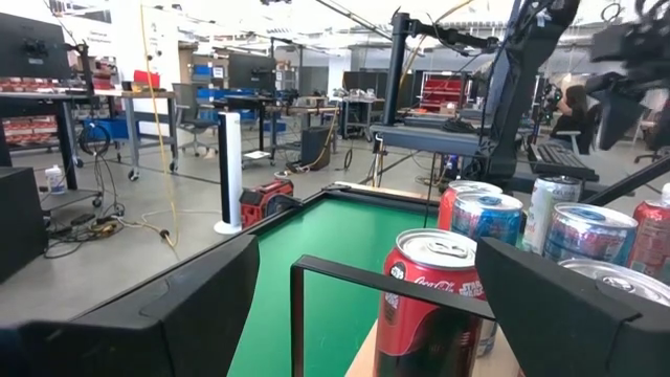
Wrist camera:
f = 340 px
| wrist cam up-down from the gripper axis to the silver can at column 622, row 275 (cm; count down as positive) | +5.0 |
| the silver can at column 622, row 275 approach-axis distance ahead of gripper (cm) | 6.0 |
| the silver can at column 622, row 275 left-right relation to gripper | right |
